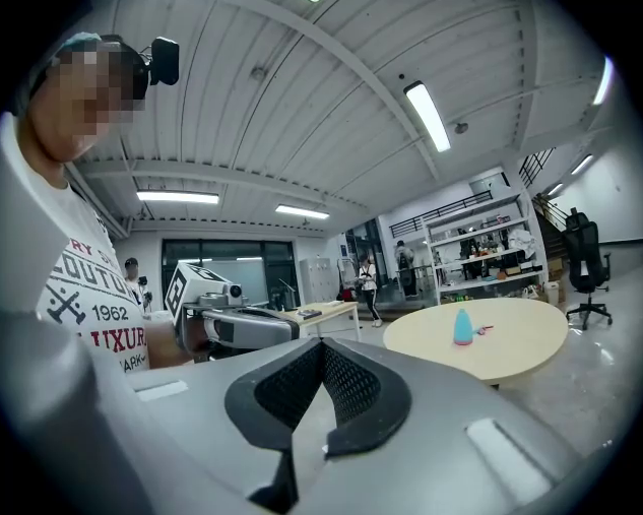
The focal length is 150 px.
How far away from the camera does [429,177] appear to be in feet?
8.830

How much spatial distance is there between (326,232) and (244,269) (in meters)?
2.850

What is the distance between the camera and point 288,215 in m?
3.762

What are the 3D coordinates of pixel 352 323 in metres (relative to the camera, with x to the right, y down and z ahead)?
(0.764, 1.600, 3.501)

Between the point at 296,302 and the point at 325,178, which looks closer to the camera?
the point at 325,178

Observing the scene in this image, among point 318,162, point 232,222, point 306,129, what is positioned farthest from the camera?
point 232,222

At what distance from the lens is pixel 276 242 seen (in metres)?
4.599

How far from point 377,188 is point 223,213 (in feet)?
11.080

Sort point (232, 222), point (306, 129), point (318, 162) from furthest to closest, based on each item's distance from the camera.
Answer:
1. point (232, 222)
2. point (318, 162)
3. point (306, 129)

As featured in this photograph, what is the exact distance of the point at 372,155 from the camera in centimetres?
209.7

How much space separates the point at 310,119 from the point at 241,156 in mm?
1019

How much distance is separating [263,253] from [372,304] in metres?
3.209

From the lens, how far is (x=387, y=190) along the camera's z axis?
3.160 metres

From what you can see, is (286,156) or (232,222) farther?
(232,222)

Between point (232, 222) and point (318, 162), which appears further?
point (232, 222)

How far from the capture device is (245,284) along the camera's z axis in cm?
378.1

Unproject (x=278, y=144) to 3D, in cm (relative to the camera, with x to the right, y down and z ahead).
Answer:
(-54.5, -144.8, 168.8)

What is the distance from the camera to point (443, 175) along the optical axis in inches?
99.85

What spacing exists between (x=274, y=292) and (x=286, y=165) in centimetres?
332.5

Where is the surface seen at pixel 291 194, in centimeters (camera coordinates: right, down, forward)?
(-53.3, -110.4, 256.1)

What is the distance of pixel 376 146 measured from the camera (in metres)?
1.909

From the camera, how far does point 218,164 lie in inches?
67.13

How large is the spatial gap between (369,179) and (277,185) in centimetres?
170.2
